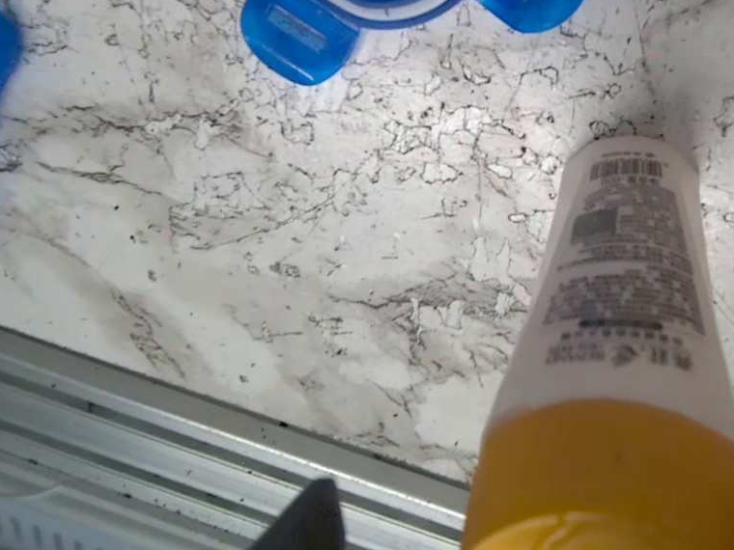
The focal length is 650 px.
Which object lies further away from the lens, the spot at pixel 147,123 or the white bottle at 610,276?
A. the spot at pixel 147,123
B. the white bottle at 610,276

A

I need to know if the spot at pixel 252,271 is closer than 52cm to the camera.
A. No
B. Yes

B

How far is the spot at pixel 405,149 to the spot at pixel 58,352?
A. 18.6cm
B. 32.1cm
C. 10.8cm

A

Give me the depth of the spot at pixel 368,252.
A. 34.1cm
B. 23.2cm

B

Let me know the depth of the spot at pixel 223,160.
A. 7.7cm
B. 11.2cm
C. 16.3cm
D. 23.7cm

D

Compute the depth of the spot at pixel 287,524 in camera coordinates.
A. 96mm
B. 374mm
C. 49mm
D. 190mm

A

